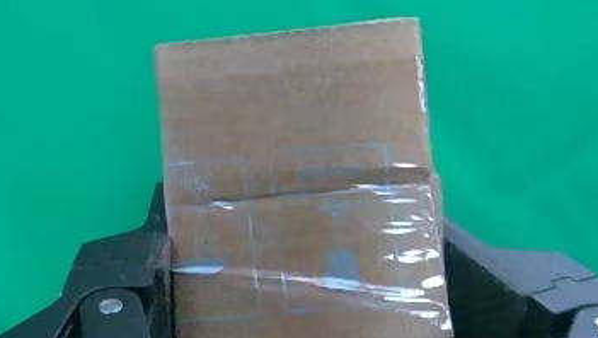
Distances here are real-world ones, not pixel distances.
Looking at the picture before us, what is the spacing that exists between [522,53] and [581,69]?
0.116ft

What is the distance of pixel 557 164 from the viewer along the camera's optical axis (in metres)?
0.43

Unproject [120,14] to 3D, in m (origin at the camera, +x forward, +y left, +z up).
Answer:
(0.413, 0.101, 0.086)

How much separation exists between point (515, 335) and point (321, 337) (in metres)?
0.03

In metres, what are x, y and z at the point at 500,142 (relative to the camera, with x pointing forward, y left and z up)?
(0.428, -0.112, 0.014)

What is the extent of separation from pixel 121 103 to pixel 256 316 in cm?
29.0

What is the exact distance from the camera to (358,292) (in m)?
0.14

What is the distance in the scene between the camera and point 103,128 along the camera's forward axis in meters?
0.40

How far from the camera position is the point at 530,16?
1.444 feet

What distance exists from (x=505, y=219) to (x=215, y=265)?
12.26 inches

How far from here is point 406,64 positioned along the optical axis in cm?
14.7

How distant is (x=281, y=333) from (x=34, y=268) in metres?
0.29

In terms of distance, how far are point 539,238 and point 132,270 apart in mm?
339

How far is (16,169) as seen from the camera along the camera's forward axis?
39.5 cm

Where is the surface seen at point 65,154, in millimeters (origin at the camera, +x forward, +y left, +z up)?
(399, 129, 8)

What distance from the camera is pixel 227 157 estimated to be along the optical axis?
0.471 ft

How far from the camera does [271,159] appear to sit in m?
0.14

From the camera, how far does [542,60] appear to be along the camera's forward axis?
43.7 centimetres
